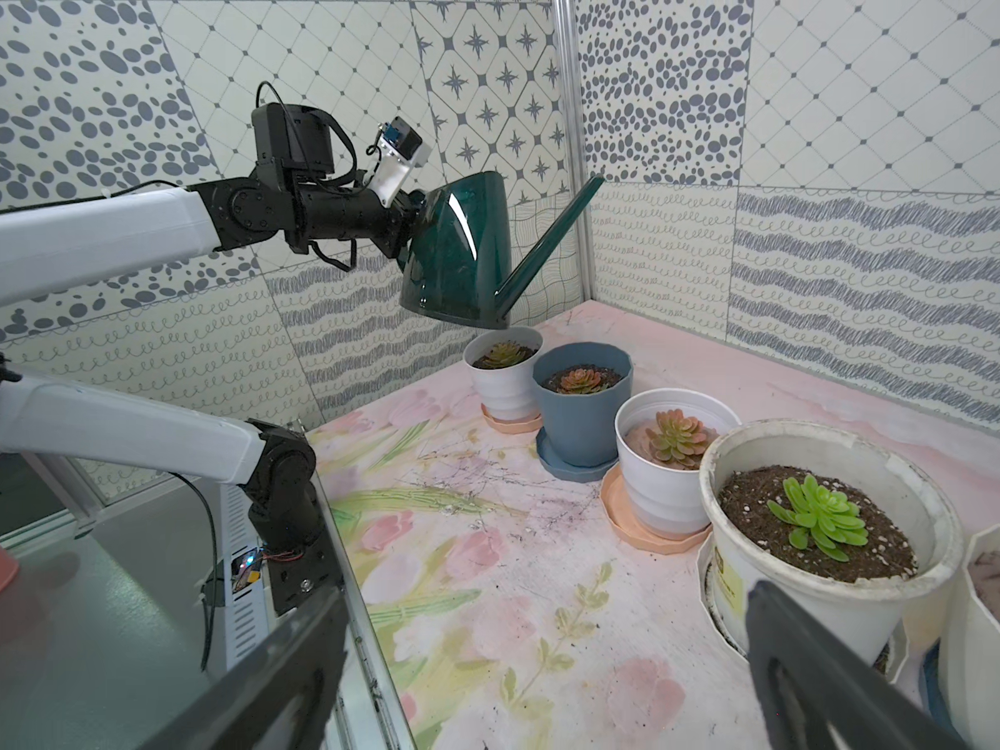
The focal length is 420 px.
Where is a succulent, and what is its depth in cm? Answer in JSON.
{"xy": [827, 519], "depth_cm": 31.7}
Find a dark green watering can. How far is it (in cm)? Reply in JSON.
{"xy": [464, 285], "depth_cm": 47.5}
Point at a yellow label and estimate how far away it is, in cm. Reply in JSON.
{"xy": [727, 576], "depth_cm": 35.1}
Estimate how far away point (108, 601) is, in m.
0.51
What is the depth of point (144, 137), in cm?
57.0
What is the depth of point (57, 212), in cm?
31.9
